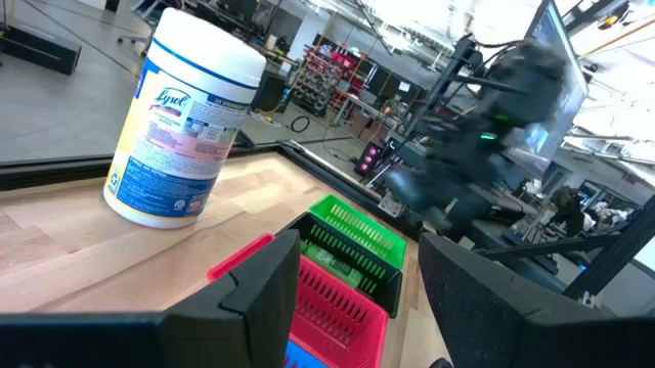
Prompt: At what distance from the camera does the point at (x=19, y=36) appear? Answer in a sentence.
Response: I'd estimate 224.6 centimeters.

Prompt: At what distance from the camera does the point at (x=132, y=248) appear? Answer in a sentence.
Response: I'd estimate 28.8 centimeters.

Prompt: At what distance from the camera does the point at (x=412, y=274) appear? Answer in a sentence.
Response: I'd estimate 52.7 centimeters.

